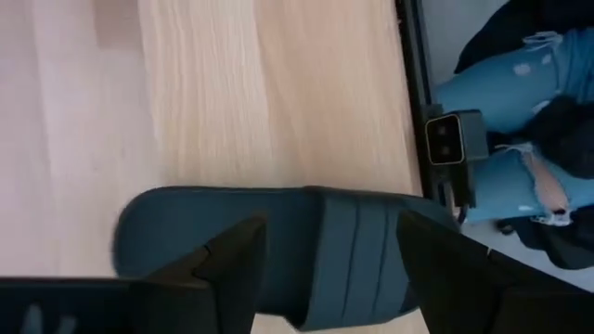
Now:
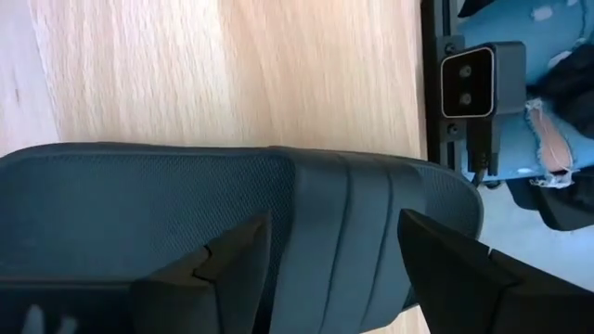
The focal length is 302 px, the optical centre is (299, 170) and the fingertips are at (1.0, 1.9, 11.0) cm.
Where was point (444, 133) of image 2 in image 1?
[434, 176]
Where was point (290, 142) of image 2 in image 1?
[318, 183]
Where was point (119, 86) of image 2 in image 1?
[200, 149]
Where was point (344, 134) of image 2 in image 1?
[356, 177]
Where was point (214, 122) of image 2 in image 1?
[262, 171]
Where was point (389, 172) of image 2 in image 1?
[386, 202]
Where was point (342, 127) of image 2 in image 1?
[354, 172]
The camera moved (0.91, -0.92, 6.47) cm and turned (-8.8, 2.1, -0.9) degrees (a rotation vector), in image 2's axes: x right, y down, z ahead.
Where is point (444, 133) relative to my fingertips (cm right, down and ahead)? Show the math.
In image 1: (434, 176)
Lens distortion: small
Corrected for the turn = (434, 176) rotated by (8.8, -2.1, 0.9) degrees = (422, 132)
Parallax in x = 422 - 444 = -22 px
Pixels from centre = 422 - 299 = 123 px
Depth = (focal length * move right - pixels from centre * move ahead) / parallax = (302 * 0.91 - 123 * 6.47) / (-22) = (274.82 - 795.81) / (-22) = -520.99 / (-22) = 23.7 cm
Right of the camera = (x - centre x) * depth / focal length = (444 - 299) * 23.7 / 302 = 11.4 cm
Down from the camera = (y - centre y) * depth / focal length = (133 - 170) * 23.7 / 302 = -2.9 cm
Offset = (right, down, depth) - fingertips = (11.4, -2.9, 23.7) - (1.0, 1.9, 11.0) = (10.4, -4.8, 12.7) cm
If I closed now, would that point be between the fingertips? no
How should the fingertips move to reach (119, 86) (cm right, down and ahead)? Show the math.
In image 1: (200, 149)
Lens distortion: small
Corrected for the turn = (200, 149) rotated by (8.8, -2.1, 0.9) degrees = (186, 99)
Parallax in x = 186 - 119 = 67 px
Pixels from centre = 186 - 299 = -113 px
Depth = (focal length * move right - pixels from centre * move ahead) / parallax = (302 * 0.91 - (-113) * 6.47) / 67 = (274.82 - (-731.11)) / 67 = 1005.93 / 67 = 15.0 cm
Right of the camera = (x - centre x) * depth / focal length = (119 - 299) * 15.0 / 302 = -8.9 cm
Down from the camera = (y - centre y) * depth / focal length = (86 - 170) * 15.0 / 302 = -4.2 cm
Offset = (right, down, depth) - fingertips = (-8.9, -4.2, 15.0) - (1.0, 1.9, 11.0) = (-9.9, -6.1, 4.0) cm
If I closed now, would that point be between the fingertips? no
